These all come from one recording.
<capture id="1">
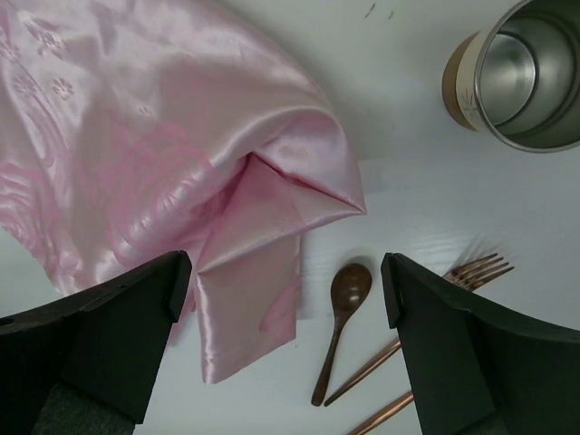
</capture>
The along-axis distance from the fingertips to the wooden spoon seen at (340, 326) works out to 1.7 inches.
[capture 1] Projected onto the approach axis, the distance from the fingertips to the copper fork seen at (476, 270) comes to 2.8 inches.
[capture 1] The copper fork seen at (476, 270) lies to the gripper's right.
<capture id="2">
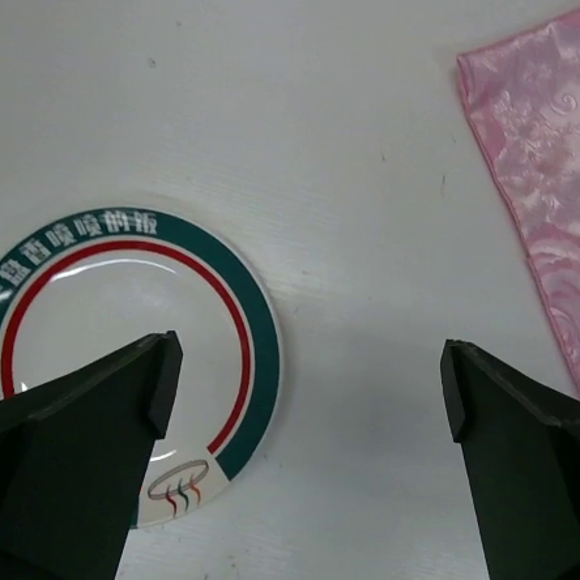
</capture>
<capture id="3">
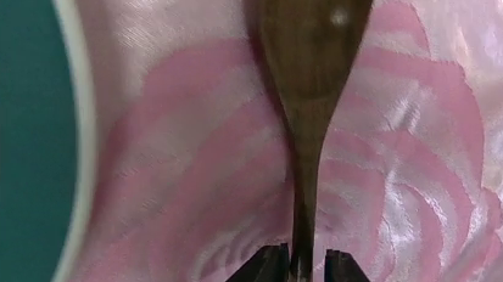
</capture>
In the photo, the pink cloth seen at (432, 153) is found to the right of the gripper.
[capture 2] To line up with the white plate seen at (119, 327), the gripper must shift left.
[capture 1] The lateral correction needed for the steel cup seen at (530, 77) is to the right.
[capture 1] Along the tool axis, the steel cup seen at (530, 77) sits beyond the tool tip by 5.9 inches.
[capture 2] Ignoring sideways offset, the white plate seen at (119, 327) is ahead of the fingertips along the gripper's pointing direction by 4.3 inches.
